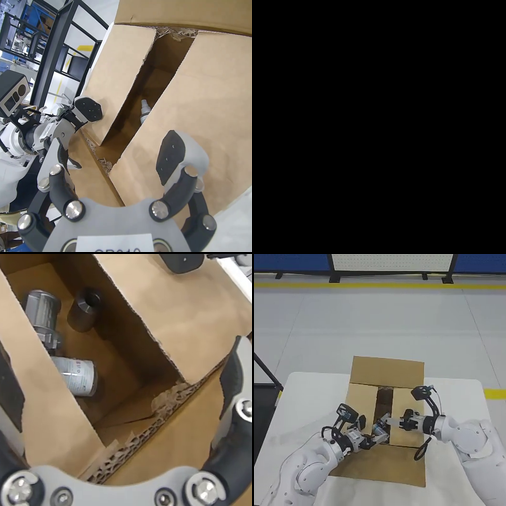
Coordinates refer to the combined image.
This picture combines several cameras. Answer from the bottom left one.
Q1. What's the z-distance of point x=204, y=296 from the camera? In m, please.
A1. 0.204 m

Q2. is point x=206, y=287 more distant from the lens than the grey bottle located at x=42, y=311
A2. No

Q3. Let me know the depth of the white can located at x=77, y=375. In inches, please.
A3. 10.0 in

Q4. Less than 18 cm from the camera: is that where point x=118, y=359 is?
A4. No

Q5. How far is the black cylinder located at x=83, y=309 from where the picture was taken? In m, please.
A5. 0.273 m

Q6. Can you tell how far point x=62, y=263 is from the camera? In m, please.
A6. 0.330 m

